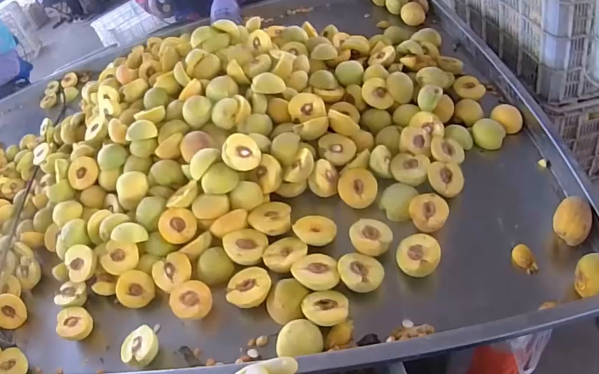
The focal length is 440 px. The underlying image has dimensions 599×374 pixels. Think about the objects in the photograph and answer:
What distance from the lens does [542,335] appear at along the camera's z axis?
1.917 feet

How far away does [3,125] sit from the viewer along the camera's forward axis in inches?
47.10

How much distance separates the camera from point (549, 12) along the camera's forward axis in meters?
0.727

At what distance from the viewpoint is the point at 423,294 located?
22.73 inches

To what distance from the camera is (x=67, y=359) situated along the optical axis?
56.9cm

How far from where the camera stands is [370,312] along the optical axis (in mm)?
555

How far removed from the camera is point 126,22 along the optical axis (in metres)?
1.916

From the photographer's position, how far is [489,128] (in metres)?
0.695

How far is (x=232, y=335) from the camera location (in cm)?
55.7
